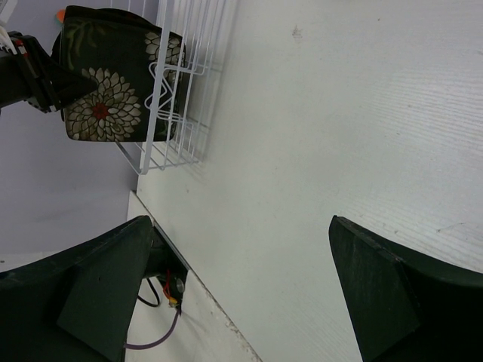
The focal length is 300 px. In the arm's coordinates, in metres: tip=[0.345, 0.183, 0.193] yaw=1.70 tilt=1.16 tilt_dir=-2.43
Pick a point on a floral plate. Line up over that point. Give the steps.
Floral plate: pixel (106, 98)
Going straight down, the gripper lands at: (407, 205)
Gap right in the image ≈ -0.406 m
Gap up in the image ≈ 0.166 m
Image right, in the arm's axes = (cos(yaw), sin(yaw)) = (cos(1.70), sin(1.70)) = (-0.129, 0.992)
Image up, in the arm's axes = (-sin(yaw), cos(yaw)) = (-0.992, -0.129)
Move = gap right × image right + gap up × image up = -0.406 × (-0.129, 0.992) + 0.166 × (-0.992, -0.129) = (-0.112, -0.424) m
New position = tip + move = (0.345, 0.183) + (-0.112, -0.424) = (0.233, -0.241) m
Distance to move = √((-0.112)² + (-0.424)²) = 0.439 m
Lined up before moving (within 0.02 m)? 0.439 ≥ 0.02, so no
